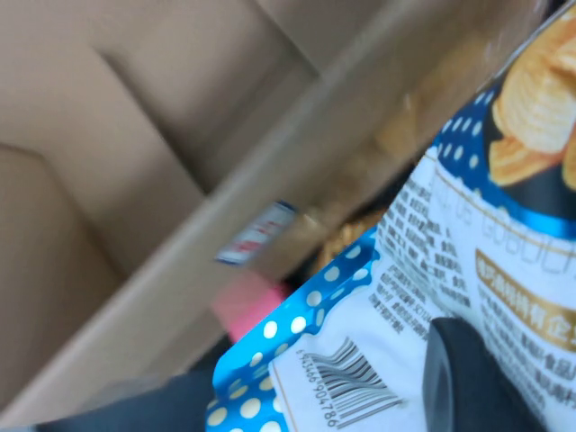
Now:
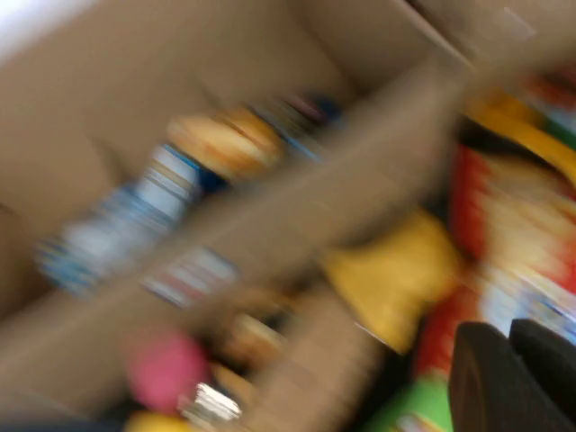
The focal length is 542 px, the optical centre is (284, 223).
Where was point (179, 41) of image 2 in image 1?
out of view
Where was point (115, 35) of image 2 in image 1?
out of view
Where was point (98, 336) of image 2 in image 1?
[186, 309]
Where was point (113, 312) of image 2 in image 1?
[197, 286]
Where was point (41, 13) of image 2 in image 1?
out of view
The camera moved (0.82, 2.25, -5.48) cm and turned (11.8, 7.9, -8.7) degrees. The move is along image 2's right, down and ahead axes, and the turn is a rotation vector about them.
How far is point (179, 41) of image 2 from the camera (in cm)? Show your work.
In image 1: out of view, so can't triangulate
Depth: about 39.1 cm
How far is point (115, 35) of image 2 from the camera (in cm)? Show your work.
In image 1: out of view, so can't triangulate
Depth: about 36.1 cm
